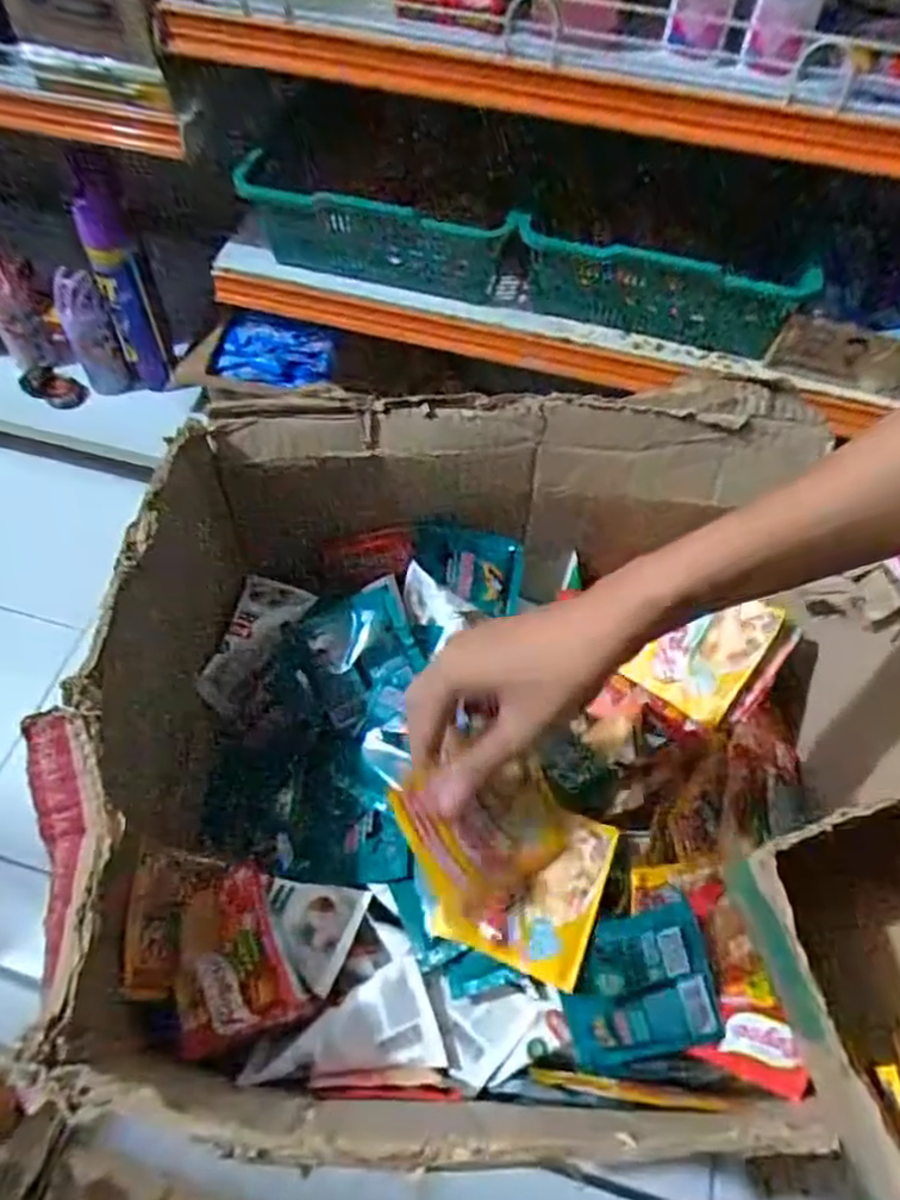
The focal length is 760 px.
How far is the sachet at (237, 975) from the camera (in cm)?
40.7
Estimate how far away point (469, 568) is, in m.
0.541
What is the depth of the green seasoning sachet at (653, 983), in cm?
40.7
